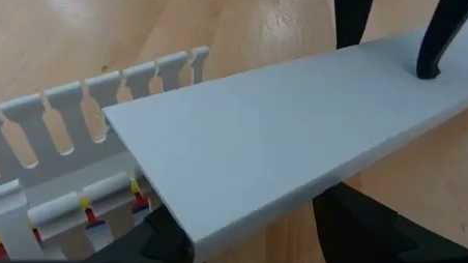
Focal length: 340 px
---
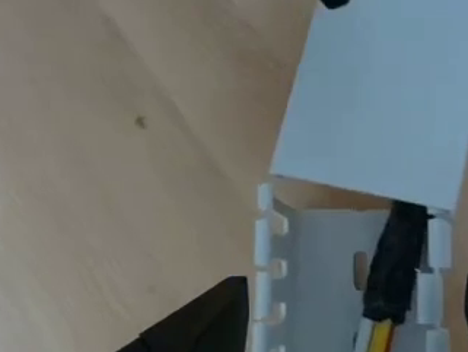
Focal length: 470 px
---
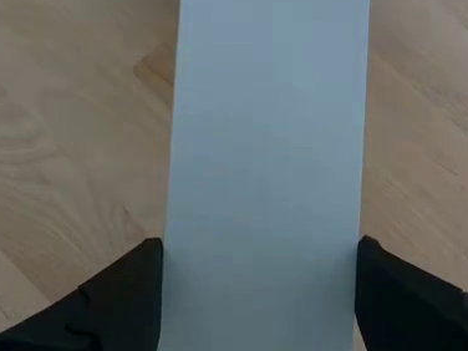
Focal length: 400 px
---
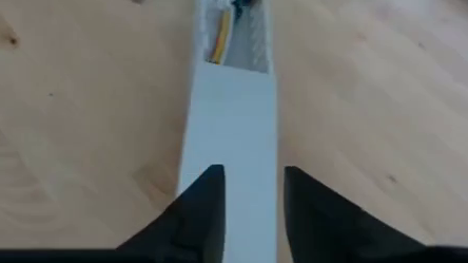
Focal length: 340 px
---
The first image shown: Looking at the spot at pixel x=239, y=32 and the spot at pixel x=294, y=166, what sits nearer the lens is the spot at pixel x=294, y=166.
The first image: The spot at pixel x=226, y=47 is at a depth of 23 centimetres.
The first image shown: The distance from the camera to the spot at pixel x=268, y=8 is 27 centimetres.
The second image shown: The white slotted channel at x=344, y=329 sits 15 centimetres from the camera.
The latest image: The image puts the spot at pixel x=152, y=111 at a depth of 24 centimetres.
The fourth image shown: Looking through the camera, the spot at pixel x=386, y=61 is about 35 centimetres away.
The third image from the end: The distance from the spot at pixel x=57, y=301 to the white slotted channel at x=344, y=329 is 12 centimetres.
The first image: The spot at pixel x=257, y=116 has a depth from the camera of 10 centimetres.
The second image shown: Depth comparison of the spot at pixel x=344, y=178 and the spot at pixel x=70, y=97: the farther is the spot at pixel x=70, y=97.
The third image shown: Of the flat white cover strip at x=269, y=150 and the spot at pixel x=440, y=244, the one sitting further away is the spot at pixel x=440, y=244.
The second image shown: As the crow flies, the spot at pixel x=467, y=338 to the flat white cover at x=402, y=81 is 9 centimetres.
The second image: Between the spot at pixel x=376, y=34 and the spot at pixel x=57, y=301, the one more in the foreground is the spot at pixel x=376, y=34.
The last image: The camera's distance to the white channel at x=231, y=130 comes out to 19 centimetres.
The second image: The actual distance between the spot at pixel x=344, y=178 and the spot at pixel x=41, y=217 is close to 14 centimetres.
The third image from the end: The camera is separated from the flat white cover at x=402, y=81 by 12 centimetres.
